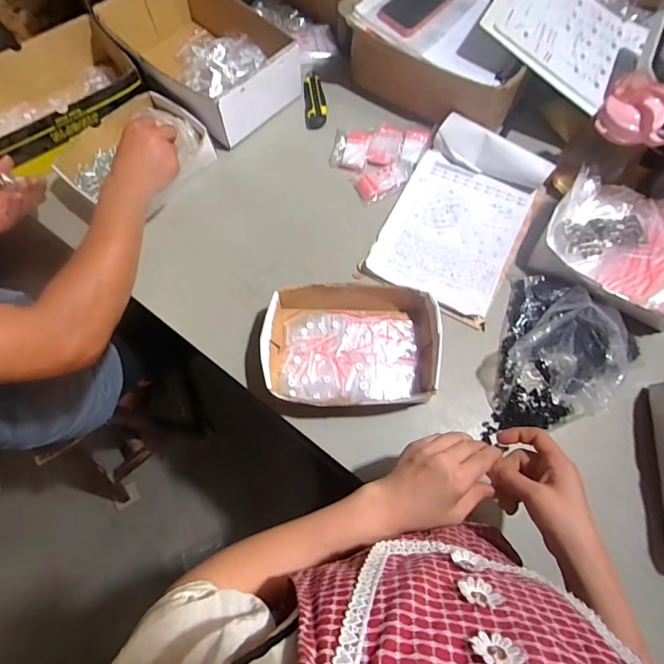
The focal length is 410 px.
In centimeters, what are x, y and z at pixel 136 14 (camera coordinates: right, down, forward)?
(-38.1, -61.9, 79.6)

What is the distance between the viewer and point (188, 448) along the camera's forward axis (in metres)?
1.361

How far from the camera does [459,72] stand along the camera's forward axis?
721 millimetres

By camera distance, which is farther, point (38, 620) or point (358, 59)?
point (38, 620)

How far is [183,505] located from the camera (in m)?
1.281

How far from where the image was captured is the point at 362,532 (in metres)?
0.418

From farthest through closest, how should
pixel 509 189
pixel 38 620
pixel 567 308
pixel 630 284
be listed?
pixel 38 620, pixel 509 189, pixel 630 284, pixel 567 308

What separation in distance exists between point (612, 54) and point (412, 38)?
0.403 m

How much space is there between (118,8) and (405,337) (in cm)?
81.3

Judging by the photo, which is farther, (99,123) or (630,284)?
(99,123)

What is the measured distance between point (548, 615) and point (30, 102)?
1121mm

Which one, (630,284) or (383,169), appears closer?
(630,284)

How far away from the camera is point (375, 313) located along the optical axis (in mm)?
648

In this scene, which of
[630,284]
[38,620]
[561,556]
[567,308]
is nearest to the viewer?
[561,556]

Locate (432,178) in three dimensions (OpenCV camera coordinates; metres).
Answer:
(0.184, -0.280, 0.746)

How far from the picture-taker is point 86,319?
518mm

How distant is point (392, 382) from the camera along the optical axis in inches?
23.76

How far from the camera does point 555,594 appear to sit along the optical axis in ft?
0.975

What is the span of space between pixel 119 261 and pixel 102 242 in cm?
3.1

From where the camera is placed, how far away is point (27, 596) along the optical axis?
1.286 metres

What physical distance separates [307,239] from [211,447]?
92.2cm

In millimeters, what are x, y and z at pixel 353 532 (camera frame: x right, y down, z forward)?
(22, 206, 419)

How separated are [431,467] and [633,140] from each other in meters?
0.634
